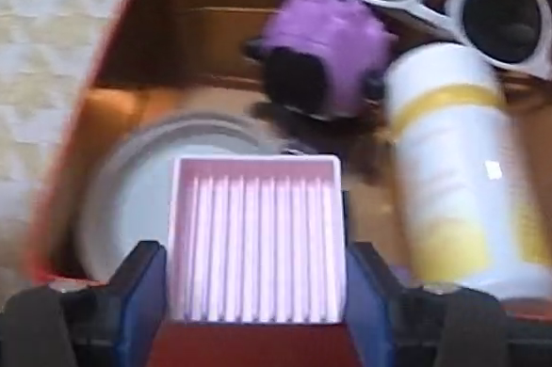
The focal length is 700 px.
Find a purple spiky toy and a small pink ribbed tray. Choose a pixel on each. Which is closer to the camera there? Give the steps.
Purple spiky toy: pixel (330, 54), depth ≈ 26.8 cm
Small pink ribbed tray: pixel (255, 242), depth ≈ 15.6 cm
Comparison: 15.6 < 26.8
Closer: small pink ribbed tray
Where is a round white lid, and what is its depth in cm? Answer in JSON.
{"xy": [132, 195], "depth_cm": 24.5}
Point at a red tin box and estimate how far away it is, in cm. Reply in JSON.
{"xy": [85, 101], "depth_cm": 24.1}
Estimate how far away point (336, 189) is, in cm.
16.3
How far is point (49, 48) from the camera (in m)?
0.358
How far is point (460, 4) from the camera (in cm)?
29.0
